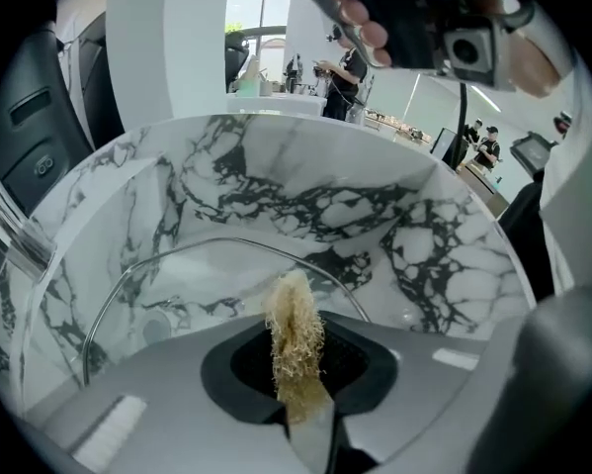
For the point at x=395, y=183 and the point at x=175, y=204, which is farther from the camera? the point at x=175, y=204
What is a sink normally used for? Washing things with water
Tell me the distance from the viewpoint to the sink at x=331, y=202. [mm] A rough figure will do. Spell it out. one hundred seventy-one millimetres
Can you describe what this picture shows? A wide-angle view from a gripper shows a clump of frizzy, pale tan material in front of a curved basin with a black-and-white marble pattern, with people in dark clothes in the bright room behind.
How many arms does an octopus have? An octopus has eight arms.
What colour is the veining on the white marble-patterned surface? The veining is black and dark grey.
